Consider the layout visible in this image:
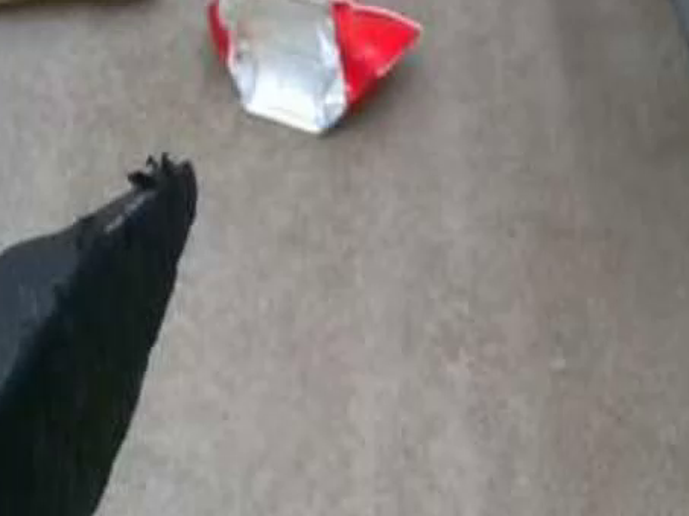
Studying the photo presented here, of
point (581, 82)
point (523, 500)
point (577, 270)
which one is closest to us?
point (523, 500)

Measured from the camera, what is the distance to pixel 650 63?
0.57 metres

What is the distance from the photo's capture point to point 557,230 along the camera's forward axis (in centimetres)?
49.0

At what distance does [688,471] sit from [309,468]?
213 millimetres

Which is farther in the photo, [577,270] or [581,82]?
[581,82]

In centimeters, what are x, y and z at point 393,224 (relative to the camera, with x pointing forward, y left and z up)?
(49.4, -3.4, 1.7)

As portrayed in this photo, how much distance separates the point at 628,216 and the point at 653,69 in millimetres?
134

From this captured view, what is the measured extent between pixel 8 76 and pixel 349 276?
0.929 ft

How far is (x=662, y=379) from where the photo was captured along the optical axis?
43.2 centimetres

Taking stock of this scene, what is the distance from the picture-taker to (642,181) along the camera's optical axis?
1.678 feet

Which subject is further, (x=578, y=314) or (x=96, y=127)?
(x=96, y=127)

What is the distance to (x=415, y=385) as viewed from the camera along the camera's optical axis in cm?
43.5

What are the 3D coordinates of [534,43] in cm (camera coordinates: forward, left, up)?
(58.8, -15.7, 13.3)

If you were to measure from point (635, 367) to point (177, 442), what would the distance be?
0.27 meters

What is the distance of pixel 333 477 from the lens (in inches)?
16.05

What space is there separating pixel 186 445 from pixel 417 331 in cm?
14.0

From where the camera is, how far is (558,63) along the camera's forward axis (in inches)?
22.63

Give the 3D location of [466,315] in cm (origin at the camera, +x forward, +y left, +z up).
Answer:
(45.8, -7.7, -2.7)

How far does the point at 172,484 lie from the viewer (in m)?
0.41

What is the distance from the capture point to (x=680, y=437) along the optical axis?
0.41 metres

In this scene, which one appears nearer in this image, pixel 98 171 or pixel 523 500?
pixel 523 500

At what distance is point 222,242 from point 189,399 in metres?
0.09

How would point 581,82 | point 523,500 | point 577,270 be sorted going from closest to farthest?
point 523,500 < point 577,270 < point 581,82
